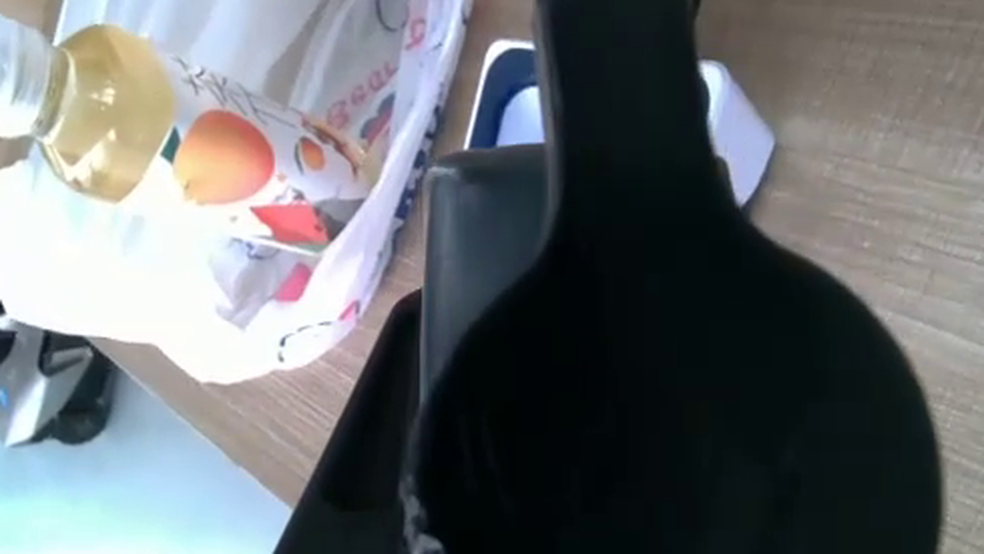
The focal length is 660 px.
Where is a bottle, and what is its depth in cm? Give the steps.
Location: (169, 143)
Endpoints: (116, 201), (182, 61)
Span in the image = sqrt((182 - 116)^2 + (201 - 61)^2) = 155 px
Real span ≈ 6.5 cm
Distance from the camera = focal length * real span / span in the image = 660 * 6.5 / 155 = 27.7 cm
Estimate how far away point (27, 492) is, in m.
1.928
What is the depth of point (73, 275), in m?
0.281
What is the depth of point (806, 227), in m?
0.237
